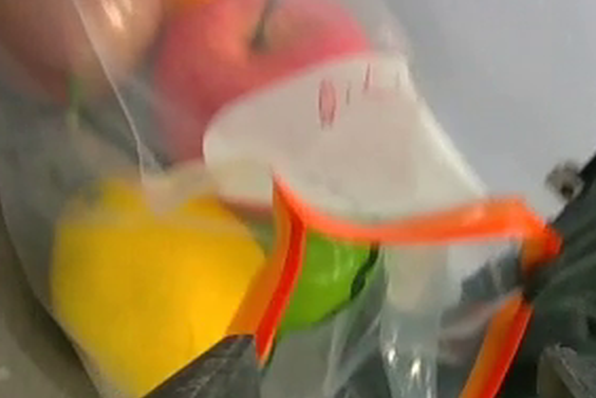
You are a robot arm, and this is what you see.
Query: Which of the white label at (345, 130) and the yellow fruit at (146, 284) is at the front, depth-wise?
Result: the white label
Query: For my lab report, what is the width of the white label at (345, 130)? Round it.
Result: about 0.06 metres
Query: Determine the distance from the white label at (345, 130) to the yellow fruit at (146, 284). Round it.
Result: about 0.08 metres
